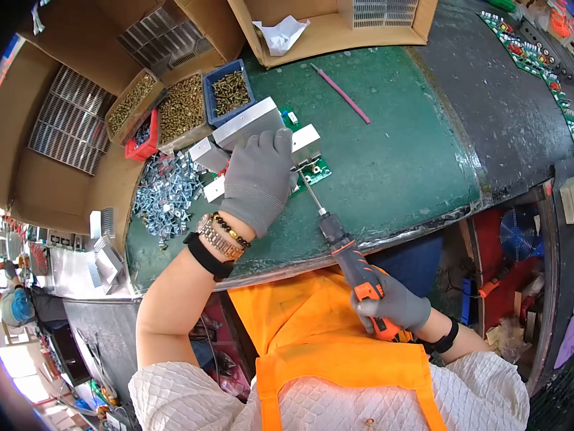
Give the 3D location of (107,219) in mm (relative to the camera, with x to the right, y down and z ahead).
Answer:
(-472, 15, 436)

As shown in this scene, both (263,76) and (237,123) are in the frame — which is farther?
(263,76)

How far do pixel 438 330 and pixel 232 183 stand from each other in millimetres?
392

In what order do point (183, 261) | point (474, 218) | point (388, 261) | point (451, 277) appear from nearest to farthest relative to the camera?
1. point (183, 261)
2. point (388, 261)
3. point (474, 218)
4. point (451, 277)

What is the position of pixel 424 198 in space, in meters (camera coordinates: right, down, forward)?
(0.234, -0.028, 0.324)

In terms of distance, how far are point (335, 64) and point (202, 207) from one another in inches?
15.91

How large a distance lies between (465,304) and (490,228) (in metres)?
0.51

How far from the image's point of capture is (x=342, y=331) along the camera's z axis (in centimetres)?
35.3

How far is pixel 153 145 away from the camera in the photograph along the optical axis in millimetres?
403

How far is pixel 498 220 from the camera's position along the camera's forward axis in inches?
22.52

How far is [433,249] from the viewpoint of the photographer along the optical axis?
1.353ft

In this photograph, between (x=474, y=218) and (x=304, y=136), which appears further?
(x=474, y=218)

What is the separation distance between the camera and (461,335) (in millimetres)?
250

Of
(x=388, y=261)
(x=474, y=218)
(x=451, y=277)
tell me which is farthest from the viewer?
(x=451, y=277)

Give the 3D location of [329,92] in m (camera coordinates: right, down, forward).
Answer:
(0.080, -0.239, 0.376)

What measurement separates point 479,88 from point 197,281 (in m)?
0.70

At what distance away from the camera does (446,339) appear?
256 millimetres

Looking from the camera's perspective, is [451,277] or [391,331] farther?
[451,277]

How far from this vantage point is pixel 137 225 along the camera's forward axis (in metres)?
0.44

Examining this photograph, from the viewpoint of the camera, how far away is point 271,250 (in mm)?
370

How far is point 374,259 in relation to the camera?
0.52 metres

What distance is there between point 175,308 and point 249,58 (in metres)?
0.54

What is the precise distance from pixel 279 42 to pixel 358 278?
0.48 metres
